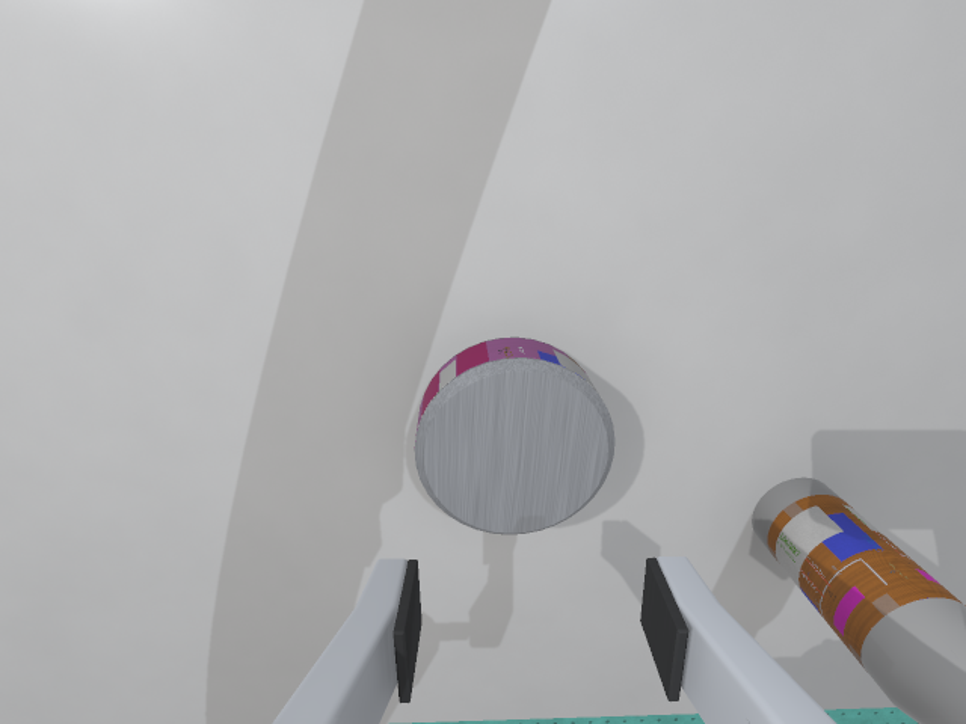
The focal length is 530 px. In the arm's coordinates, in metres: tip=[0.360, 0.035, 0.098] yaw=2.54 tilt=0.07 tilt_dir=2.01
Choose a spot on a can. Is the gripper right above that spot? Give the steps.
Can: at (512, 436)
Going straight down, the gripper lands at: (502, 429)
Error right in the image ≈ 0.004 m
Error up in the image ≈ -0.004 m
Image right, in the arm's axes = (cos(yaw), sin(yaw)) = (cos(2.54), sin(2.54)) = (-0.824, 0.566)
Image up, in the arm's axes = (-sin(yaw), cos(yaw)) = (-0.566, -0.824)
Move = error right × image right + error up × image up = 0.004 × (-0.824, 0.566) + (-0.004) × (-0.566, -0.824) = (-0.001, 0.006) m
Target = tip + move = (0.360, 0.035) + (-0.001, 0.006) = (0.359, 0.041) m
Distance to move = √((-0.001)² + 0.006²) = 0.006 m
Lined up (within 0.02 m)? 0.006 < 0.02, so yes
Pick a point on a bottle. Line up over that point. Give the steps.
Bottle: at (871, 598)
Going straight down, the gripper lands at: (502, 429)
Error right in the image ≈ 0.141 m
Error up in the image ≈ -0.061 m
Image right, in the arm's axes = (cos(yaw), sin(yaw)) = (cos(2.54), sin(2.54)) = (-0.824, 0.566)
Image up, in the arm's axes = (-sin(yaw), cos(yaw)) = (-0.566, -0.824)
Move = error right × image right + error up × image up = 0.141 × (-0.824, 0.566) + (-0.061) × (-0.566, -0.824) = (-0.082, 0.130) m
Target = tip + move = (0.360, 0.035) + (-0.082, 0.130) = (0.278, 0.165) m
Distance to move = √((-0.082)² + 0.130²) = 0.154 m
Lined up before moving (within 0.02 m)? 0.154 ≥ 0.02, so no
